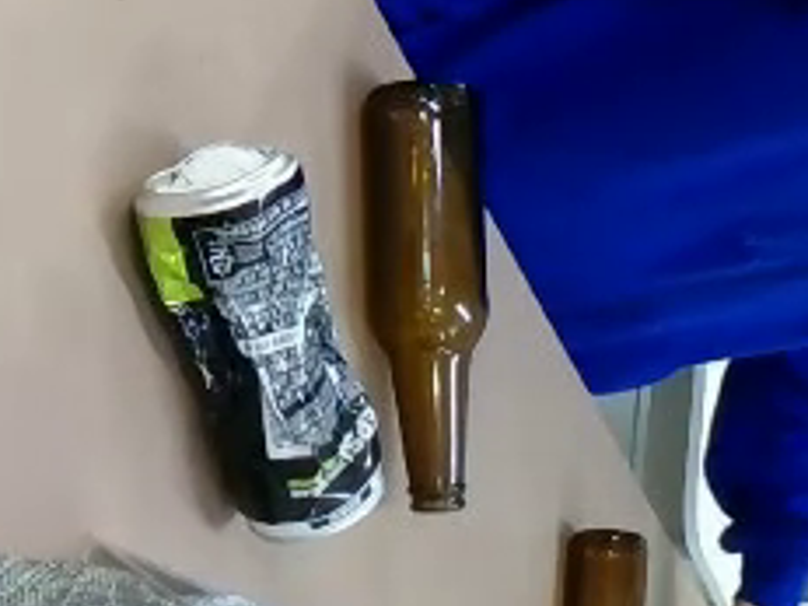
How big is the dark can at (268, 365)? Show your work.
True size ≈ 13.8 cm
Edge pixels: (201, 148), (320, 533)
Apparent size = √((320 - 201)² + (533 - 148)²) = 403 px
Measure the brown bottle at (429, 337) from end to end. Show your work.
True size ≈ 19.1 cm
Edge pixels: (419, 84), (437, 511)
Apparent size = √((437 - 419)² + (511 - 84)²) = 427 px
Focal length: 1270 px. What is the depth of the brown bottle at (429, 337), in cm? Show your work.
Depth = focal length × true size / apparent size = 1270 × 19.1 / 427 = 56.8 cm
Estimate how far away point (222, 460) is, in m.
0.434
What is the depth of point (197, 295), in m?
0.395
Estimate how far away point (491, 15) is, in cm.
73.8
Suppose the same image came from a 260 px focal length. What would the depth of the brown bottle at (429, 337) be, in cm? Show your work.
Depth = focal length × true size / apparent size = 260 × 19.1 / 427 = 11.6 cm
